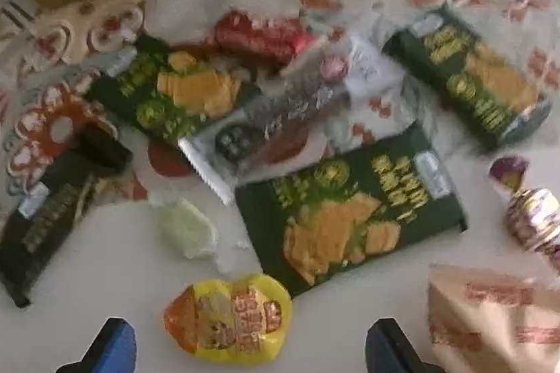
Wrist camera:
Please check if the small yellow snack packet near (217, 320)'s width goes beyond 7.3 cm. No.
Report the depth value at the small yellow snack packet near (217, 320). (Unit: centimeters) 14.6
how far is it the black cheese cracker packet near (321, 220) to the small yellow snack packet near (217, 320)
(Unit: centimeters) 5.5
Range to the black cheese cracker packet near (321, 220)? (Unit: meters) 0.159
